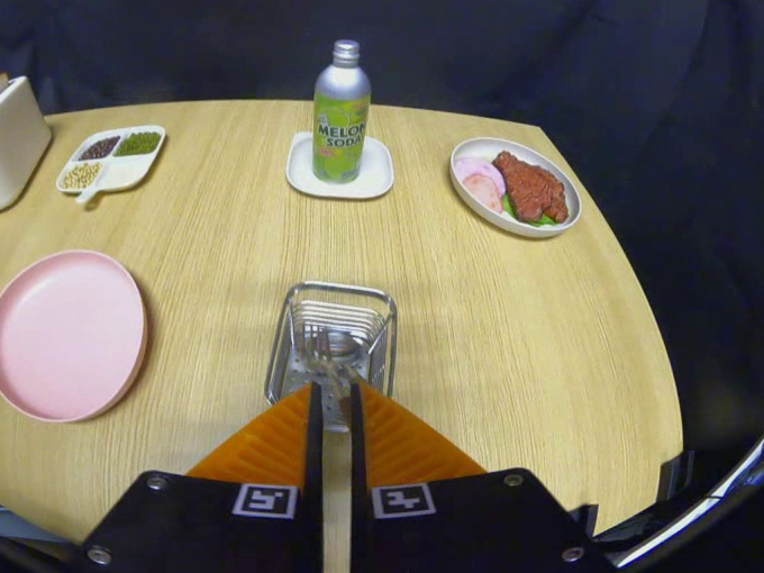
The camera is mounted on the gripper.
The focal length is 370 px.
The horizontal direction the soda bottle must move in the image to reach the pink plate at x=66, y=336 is left.
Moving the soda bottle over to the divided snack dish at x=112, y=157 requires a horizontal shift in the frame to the left.
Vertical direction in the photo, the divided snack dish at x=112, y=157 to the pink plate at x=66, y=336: down.
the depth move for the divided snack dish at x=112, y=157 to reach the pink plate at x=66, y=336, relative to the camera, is closer
